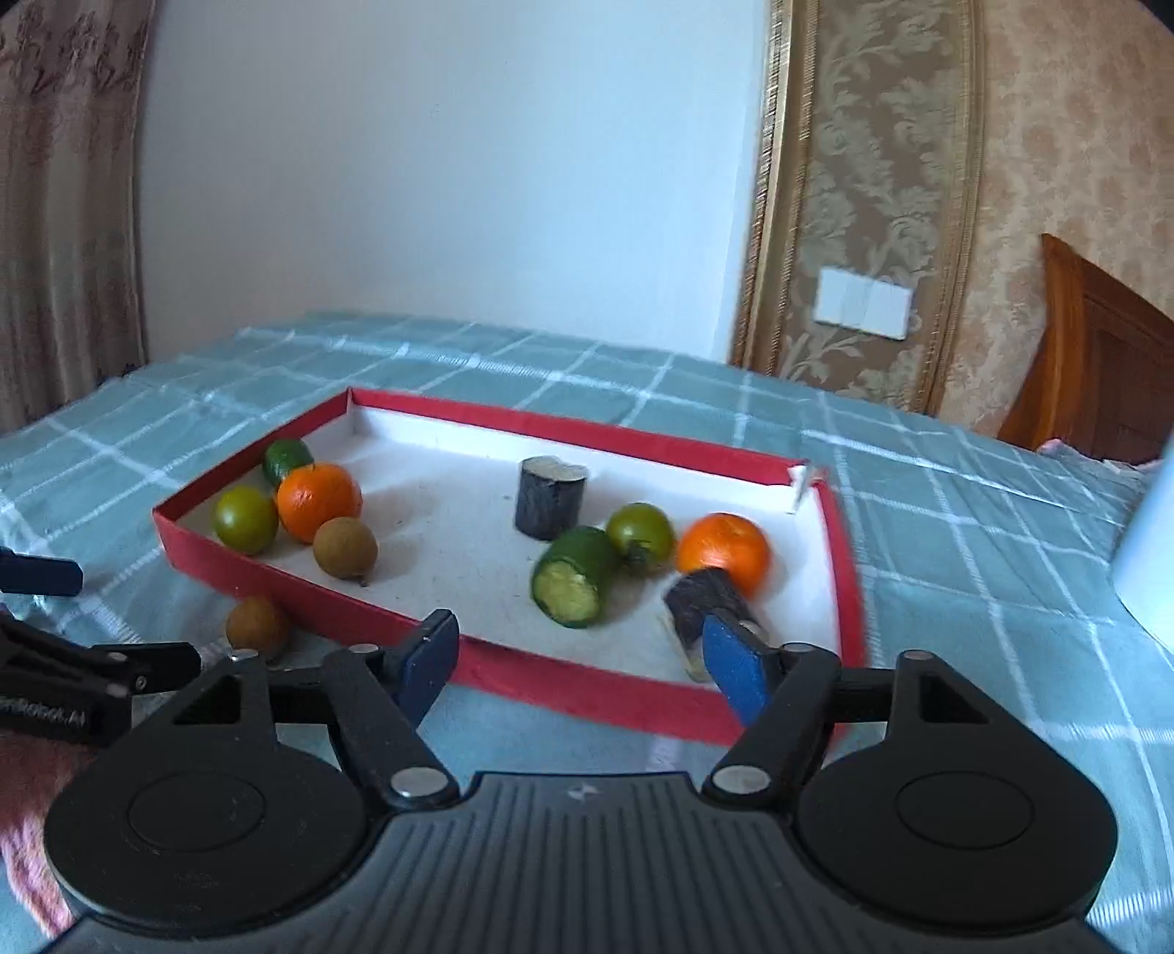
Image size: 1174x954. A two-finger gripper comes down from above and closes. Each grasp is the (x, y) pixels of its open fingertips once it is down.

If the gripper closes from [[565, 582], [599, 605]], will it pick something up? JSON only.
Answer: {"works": false, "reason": "too_narrow"}

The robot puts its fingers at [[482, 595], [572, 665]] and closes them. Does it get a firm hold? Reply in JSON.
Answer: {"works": false, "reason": "misses"}

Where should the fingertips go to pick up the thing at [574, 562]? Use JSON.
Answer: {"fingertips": [[507, 584], [640, 600]]}

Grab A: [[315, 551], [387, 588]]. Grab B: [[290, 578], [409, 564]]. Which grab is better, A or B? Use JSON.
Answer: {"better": "B", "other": "blocked"}

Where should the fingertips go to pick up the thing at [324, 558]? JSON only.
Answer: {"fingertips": [[300, 581], [397, 557]]}

